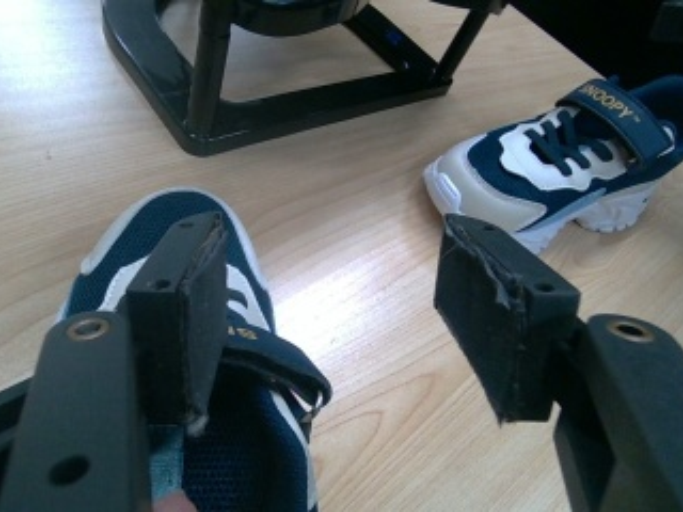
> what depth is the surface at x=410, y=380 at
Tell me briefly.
The z-distance from the camera to the surface at x=410, y=380 is 24.1 cm.
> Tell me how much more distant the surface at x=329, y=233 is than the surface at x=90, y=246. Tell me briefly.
The extra depth of the surface at x=329, y=233 over the surface at x=90, y=246 is 6.3 cm.
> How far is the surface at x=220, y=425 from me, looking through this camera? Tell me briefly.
The depth of the surface at x=220, y=425 is 12.9 cm.
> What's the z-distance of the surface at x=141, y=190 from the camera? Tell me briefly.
The camera is separated from the surface at x=141, y=190 by 24.8 cm.
